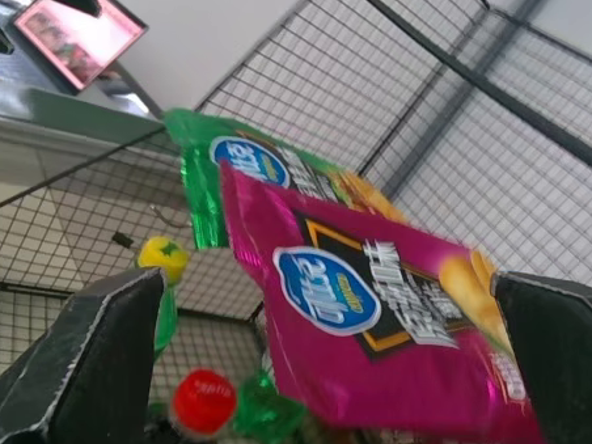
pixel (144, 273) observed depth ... 9.5 cm
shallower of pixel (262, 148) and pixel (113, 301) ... pixel (113, 301)
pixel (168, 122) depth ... 31.0 cm
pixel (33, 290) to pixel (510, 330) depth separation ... 33.2 cm
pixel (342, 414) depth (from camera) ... 15.9 cm
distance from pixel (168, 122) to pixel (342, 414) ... 21.3 cm
